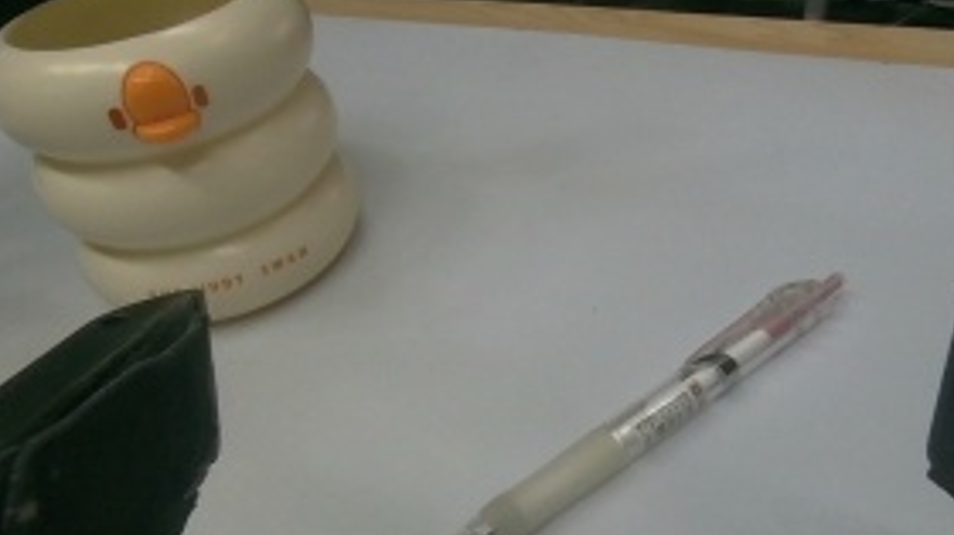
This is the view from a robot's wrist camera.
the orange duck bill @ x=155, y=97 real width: 1.7 centimeters.
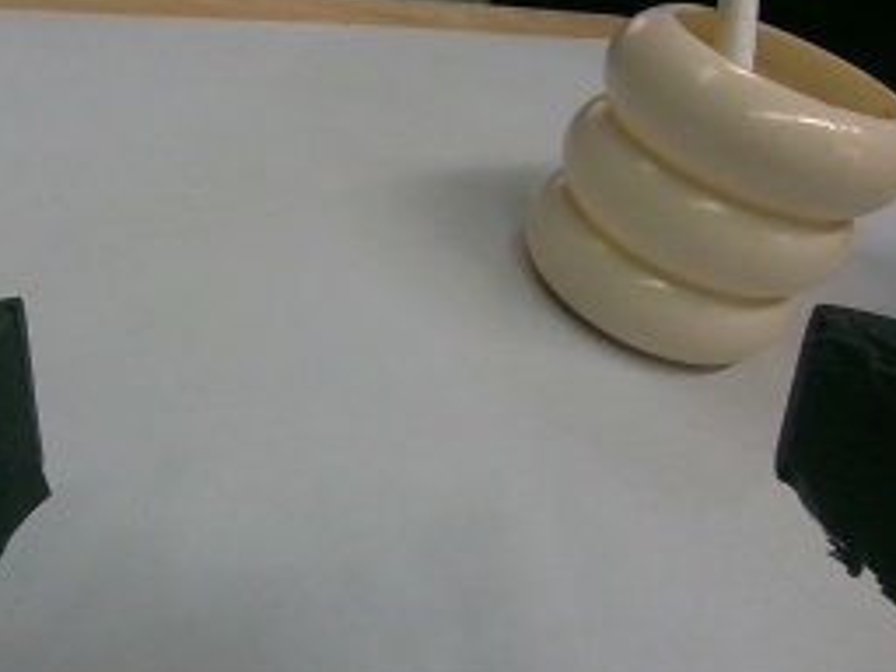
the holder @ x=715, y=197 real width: 13.2 centimeters.
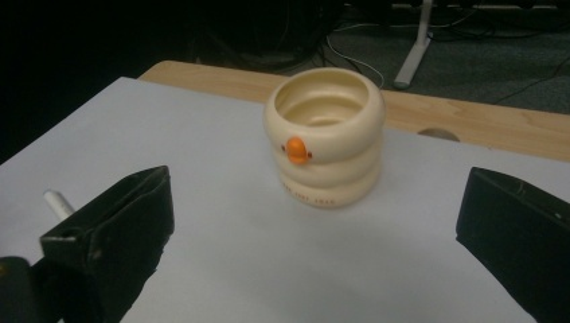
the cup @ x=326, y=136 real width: 9.1 centimeters.
